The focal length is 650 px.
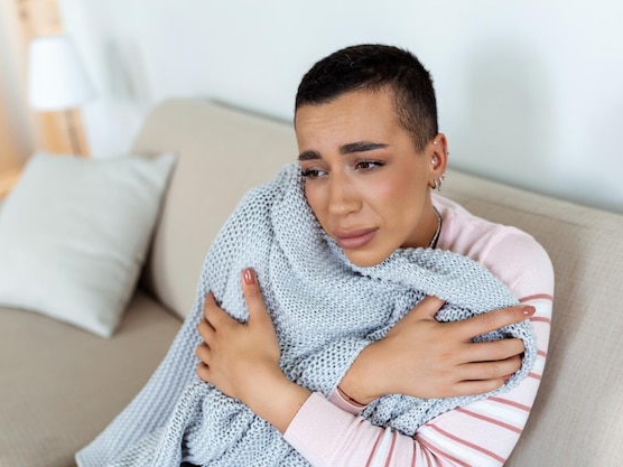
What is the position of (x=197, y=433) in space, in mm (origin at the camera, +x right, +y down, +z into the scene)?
(-179, 317, 1030)

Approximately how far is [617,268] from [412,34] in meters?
0.66

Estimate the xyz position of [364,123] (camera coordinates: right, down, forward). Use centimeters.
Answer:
(7, -14, 84)

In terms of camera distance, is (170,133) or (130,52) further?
(130,52)

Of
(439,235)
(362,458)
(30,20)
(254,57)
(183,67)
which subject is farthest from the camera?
(30,20)

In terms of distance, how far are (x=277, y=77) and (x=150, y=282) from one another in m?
0.68

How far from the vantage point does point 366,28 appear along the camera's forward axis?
143 cm

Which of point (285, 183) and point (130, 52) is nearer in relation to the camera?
point (285, 183)

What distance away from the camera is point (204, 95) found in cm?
216

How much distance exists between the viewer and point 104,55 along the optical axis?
2616 mm

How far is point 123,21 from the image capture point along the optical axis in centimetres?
240

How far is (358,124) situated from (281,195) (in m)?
0.25

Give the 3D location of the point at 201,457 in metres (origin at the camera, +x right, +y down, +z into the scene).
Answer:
(-0.17, 0.35, 1.02)

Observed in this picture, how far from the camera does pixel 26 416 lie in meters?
1.38

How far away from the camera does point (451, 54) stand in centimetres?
127

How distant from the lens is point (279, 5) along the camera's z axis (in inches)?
66.4

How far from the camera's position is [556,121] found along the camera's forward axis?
3.72 feet

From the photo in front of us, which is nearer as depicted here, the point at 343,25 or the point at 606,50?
the point at 606,50

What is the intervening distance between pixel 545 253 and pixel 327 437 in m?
0.39

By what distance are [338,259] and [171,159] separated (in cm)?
97

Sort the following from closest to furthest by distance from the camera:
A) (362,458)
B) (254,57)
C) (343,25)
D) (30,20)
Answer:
1. (362,458)
2. (343,25)
3. (254,57)
4. (30,20)

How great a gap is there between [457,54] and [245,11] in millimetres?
775

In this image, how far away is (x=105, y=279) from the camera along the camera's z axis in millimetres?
1721
